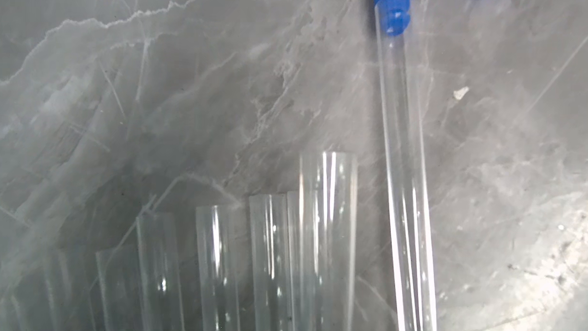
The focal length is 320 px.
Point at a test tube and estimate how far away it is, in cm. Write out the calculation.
Pixel: (410, 216)
Edges: (388, 195), (427, 192)
Apparent size = sqrt((427 - 388)**2 + (195 - 192)**2) = 39 px
True size ~ 1.5 cm
Depth = focal length * true size / apparent size = 320 * 1.5 / 39 = 12.3 cm
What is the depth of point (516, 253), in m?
0.123
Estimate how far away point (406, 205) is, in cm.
13.2
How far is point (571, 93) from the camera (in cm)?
12.3
